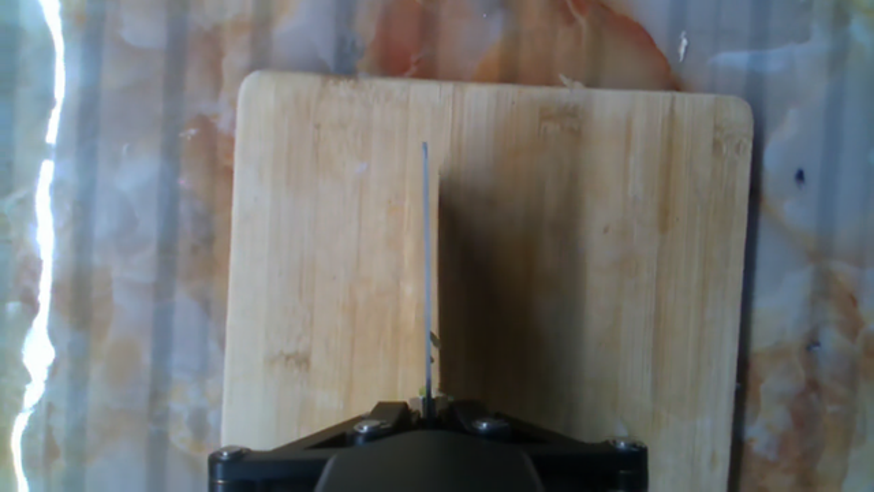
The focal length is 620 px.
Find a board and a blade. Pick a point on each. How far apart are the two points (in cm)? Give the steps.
Board: pixel (587, 274), depth ≈ 28.5 cm
Blade: pixel (426, 246), depth ≈ 28.2 cm
Gap in the image plane ≈ 7.5 cm
Depth gap = 28.5 − 28.2 = 0.3 cm
Distance = √(gap in the image plane² + depth gap²) = √(7.5² + 0.3²) = 7.5 cm
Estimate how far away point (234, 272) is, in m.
0.28
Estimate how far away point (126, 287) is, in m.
0.30
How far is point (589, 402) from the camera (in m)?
0.29
